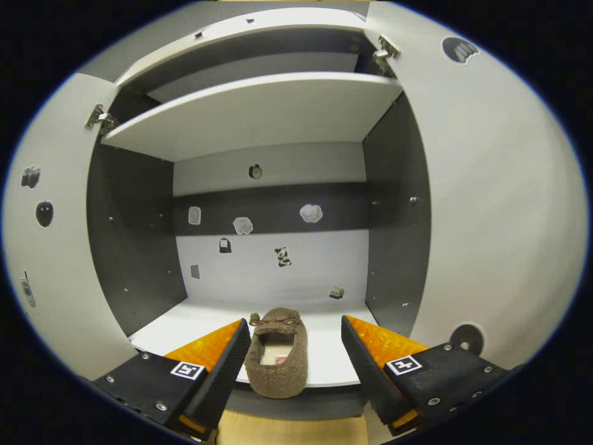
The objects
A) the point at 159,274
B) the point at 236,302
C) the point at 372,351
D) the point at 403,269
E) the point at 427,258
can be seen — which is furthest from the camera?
the point at 236,302

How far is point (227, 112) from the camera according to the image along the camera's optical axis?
0.242m

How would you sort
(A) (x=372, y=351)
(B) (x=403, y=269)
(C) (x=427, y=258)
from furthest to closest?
(B) (x=403, y=269), (C) (x=427, y=258), (A) (x=372, y=351)

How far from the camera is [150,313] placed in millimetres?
325

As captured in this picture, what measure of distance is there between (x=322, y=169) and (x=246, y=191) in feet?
0.635

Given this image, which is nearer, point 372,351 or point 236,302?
point 372,351

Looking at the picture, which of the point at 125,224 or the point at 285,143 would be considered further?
the point at 285,143

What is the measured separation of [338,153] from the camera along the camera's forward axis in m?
0.448

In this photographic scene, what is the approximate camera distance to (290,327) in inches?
10.21

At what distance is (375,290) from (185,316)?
18.77 inches

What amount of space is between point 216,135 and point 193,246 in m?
0.342

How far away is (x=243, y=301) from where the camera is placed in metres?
0.501

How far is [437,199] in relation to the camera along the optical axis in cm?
16.2

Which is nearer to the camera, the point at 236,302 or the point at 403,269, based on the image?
the point at 403,269

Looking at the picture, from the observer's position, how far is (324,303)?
0.486 metres

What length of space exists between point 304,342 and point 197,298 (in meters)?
0.411

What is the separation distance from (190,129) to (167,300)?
47.3 centimetres

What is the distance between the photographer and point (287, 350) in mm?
251

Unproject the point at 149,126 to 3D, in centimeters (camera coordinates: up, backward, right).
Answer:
(17.6, -21.1, -23.2)

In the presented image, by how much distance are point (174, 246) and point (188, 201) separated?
154 millimetres

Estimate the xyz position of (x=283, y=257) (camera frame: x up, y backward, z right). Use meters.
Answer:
(-0.099, -0.482, -0.033)

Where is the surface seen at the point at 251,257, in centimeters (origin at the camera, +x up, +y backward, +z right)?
(-10.1, -48.7, -11.4)

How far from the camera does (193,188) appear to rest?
47.7cm
